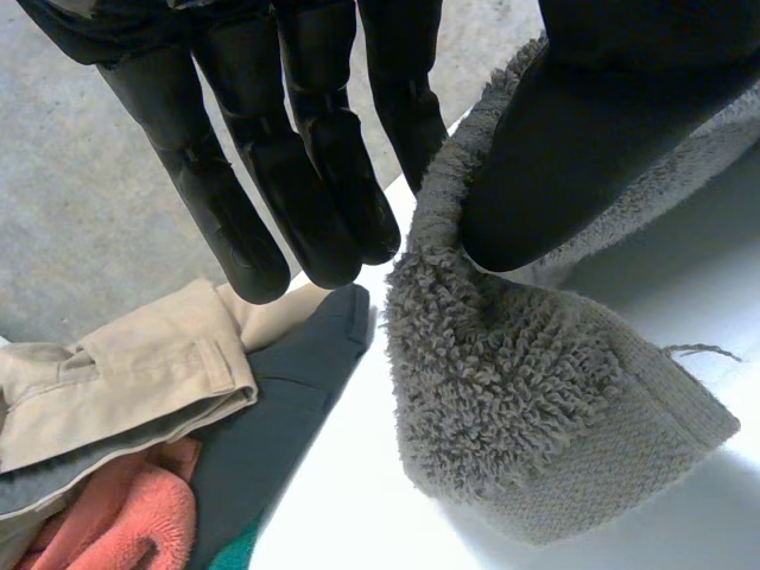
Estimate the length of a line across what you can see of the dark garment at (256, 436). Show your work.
Physical size ≈ 19.2 cm
Edges: (197, 518), (363, 289)
Size in pixels = sqrt((363 - 197)^2 + (518 - 289)^2) = 283 px
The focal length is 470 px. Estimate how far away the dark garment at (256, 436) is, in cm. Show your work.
Distance from the camera = focal length * physical size / size in pixels = 470 * 19.2 / 283 = 31.9 cm
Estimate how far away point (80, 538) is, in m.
0.270
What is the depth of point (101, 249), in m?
0.590
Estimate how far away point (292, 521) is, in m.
0.269
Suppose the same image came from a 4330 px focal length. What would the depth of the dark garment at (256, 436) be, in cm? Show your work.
Distance from the camera = focal length * physical size / size in pixels = 4330 * 19.2 / 283 = 293.8 cm
